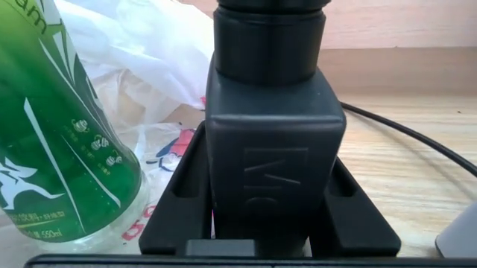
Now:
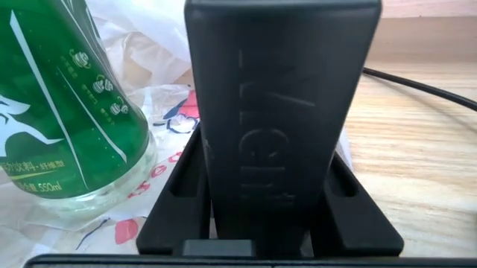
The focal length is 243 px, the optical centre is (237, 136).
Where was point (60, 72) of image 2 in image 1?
[63, 139]
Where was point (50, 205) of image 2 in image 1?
[52, 247]
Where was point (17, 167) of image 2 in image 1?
[23, 217]
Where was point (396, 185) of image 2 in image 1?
hidden
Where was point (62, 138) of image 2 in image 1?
[64, 192]
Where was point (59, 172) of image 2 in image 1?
[60, 221]
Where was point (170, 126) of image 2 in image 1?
[162, 165]
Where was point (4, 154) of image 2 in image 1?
[12, 207]
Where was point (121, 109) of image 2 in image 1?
[115, 160]
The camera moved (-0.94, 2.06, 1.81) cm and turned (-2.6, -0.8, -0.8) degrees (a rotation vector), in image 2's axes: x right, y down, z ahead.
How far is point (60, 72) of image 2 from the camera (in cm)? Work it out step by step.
Match in image 1: (63, 139)
Lens distortion: small
With the camera's turn undone = (63, 139) rotated by (2.6, 0.8, 0.8) degrees = (68, 126)
Disparity in y = 126 - 72 = 54 px
Pixels from centre = 126 - 136 = -10 px
Depth = (focal length · move down - pixels from centre · move ahead) / disparity = (243 · 2.06 - (-10) · 1.81) / 54 = (500.58 - (-18.1)) / 54 = 518.68 / 54 = 9.6 cm
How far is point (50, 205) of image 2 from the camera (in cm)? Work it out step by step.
Match in image 1: (52, 247)
Lens distortion: small
With the camera's turn undone = (52, 247) rotated by (2.6, 0.8, 0.8) degrees = (59, 230)
Disparity in y = 230 - 205 = 25 px
Pixels from centre = 230 - 136 = 94 px
Depth = (focal length · move down - pixels from centre · move ahead) / disparity = (243 · 2.06 - 94 · 1.81) / 25 = (500.58 - 170.14) / 25 = 330.44 / 25 = 13.2 cm
